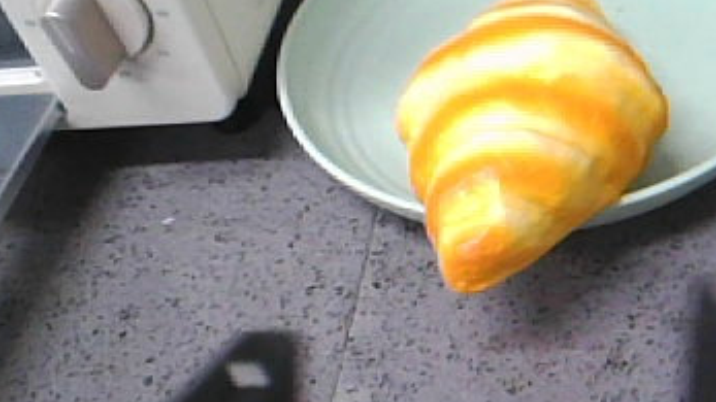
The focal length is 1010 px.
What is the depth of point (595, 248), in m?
0.325
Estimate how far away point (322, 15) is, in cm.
40.5
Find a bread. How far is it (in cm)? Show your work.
Pixel: (535, 114)
Edges: (422, 200), (629, 47)
Size in pixels = √((629 - 422)² + (200 - 47)²) = 257 px
Real size ≈ 7.6 cm
Distance = focal length × real size / size in pixels = 1010 × 7.6 / 257 = 29.9 cm
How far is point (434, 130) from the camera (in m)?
0.293
